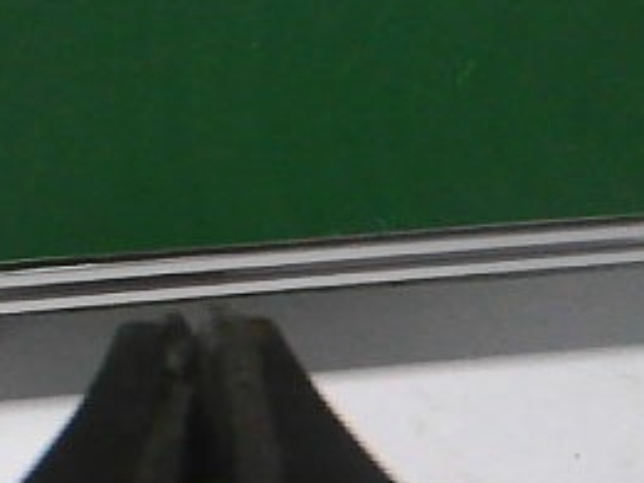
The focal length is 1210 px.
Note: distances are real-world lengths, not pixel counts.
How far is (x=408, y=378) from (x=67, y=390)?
0.358ft

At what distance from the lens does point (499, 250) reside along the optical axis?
355mm

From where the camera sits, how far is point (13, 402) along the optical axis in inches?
14.90

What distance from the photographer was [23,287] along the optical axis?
32.7 centimetres

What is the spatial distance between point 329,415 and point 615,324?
34.6cm

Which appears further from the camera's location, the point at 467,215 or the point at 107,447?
the point at 467,215

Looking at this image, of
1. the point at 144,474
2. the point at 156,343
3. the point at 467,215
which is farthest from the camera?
the point at 467,215

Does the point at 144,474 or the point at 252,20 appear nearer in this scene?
the point at 144,474

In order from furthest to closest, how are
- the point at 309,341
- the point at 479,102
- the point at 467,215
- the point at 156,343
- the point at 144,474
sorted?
the point at 309,341 > the point at 479,102 > the point at 467,215 > the point at 156,343 > the point at 144,474

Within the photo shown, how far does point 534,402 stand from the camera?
40.4cm

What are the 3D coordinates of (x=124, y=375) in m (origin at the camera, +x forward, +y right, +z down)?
(0.098, -0.016, 0.011)

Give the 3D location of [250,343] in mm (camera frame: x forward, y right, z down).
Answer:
(107, -6, 9)

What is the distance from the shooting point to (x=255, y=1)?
0.395 m

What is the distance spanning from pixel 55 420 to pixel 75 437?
0.300 metres

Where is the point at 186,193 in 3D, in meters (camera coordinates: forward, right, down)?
(0.344, -0.039, -0.014)

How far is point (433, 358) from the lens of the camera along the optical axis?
0.409 m

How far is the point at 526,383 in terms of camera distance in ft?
1.339

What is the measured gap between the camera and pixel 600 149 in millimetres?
375

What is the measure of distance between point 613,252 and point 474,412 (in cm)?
7.0

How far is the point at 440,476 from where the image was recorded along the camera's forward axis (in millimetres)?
385

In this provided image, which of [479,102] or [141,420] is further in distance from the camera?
[479,102]

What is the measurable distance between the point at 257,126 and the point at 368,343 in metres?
0.089

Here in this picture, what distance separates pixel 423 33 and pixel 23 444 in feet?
0.593
